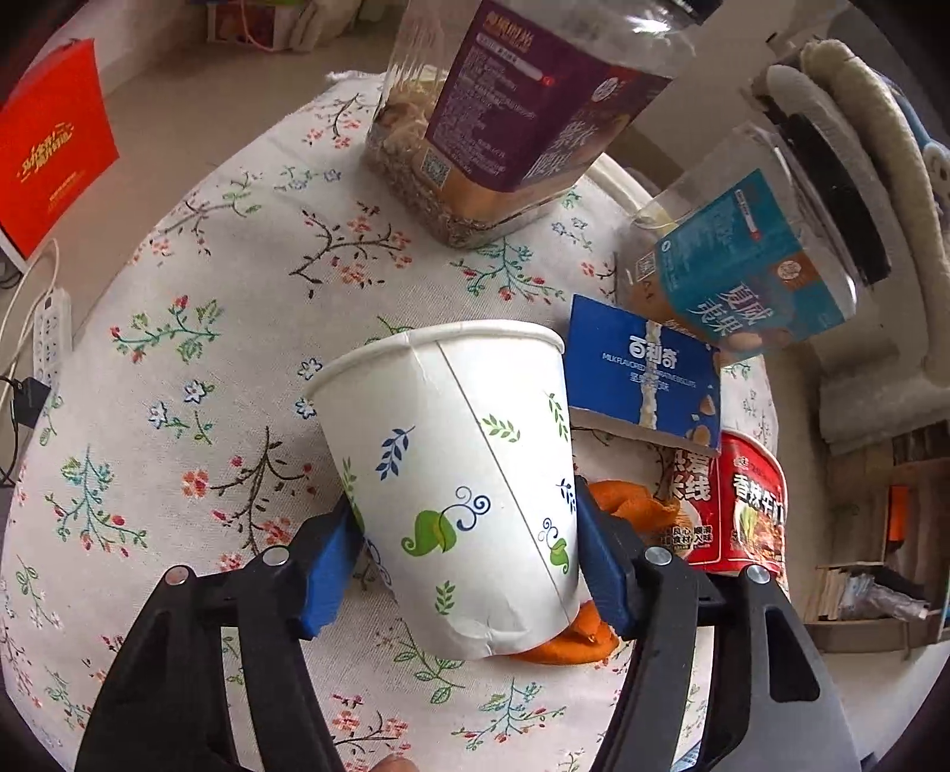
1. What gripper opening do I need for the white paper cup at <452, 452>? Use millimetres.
58 millimetres
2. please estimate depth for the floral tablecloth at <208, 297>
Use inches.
4.7 inches
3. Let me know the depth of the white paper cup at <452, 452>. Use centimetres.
7.7 centimetres
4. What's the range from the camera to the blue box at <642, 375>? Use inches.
6.1 inches
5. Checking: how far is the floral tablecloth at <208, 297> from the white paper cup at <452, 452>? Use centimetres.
12.2 centimetres
